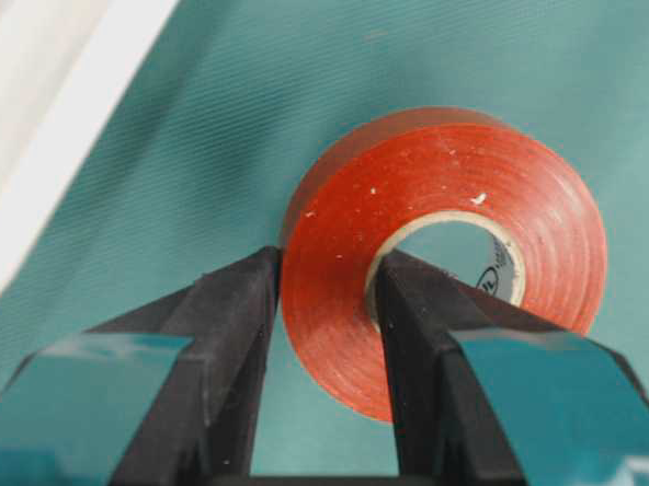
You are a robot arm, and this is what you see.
Question: Compared with the spot at pixel column 617, row 338, is the spot at pixel column 456, row 309 farther from the camera?
Answer: No

Question: Compared with the spot at pixel column 320, row 451, is the spot at pixel column 412, row 166 farther from the camera?
Answer: No

Question: Compared with the spot at pixel column 396, row 172, is the spot at pixel column 448, row 264 farther from the camera?
Answer: Yes

Question: Compute the norm of the vector from the spot at pixel column 617, row 338 to the spot at pixel column 396, row 172.
Answer: 5.5in

